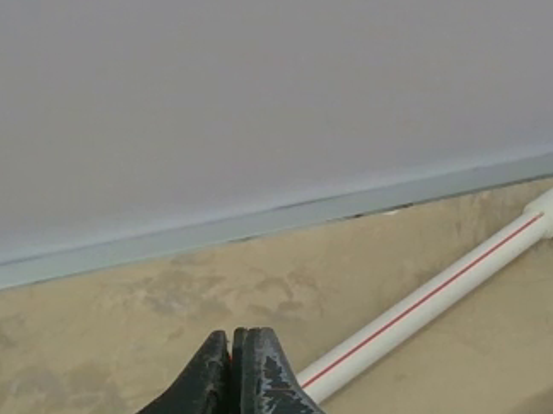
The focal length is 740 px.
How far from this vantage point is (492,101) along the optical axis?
1.986ft

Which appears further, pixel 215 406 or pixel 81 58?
pixel 81 58

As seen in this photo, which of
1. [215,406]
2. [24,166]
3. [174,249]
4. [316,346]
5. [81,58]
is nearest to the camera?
[215,406]

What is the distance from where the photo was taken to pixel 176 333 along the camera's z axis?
53.4 cm

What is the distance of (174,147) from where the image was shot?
0.529 m

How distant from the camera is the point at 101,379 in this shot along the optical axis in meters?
0.508

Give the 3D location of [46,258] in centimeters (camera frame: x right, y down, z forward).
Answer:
(-17.6, 3.9, 56.2)

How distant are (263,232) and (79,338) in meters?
0.166

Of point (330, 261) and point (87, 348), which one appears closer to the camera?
point (87, 348)

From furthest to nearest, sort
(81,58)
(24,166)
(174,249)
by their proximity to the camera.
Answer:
(174,249) > (24,166) > (81,58)

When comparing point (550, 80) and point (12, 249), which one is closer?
point (12, 249)

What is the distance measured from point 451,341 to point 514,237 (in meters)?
0.103

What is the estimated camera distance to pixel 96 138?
1.633 ft

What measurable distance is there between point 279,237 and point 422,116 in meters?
0.151

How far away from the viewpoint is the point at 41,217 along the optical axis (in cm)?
54.1

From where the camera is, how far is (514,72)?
0.586m

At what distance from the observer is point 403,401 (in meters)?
0.518

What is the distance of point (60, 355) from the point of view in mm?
516

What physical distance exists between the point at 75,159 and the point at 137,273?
105 mm

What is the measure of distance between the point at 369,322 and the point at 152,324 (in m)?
0.158

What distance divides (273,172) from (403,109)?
11.3 cm

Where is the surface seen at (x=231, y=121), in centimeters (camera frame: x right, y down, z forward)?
(-3.2, -6.1, 52.7)

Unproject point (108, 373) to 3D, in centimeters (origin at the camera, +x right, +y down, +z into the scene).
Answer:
(-11.8, 11.7, 51.1)
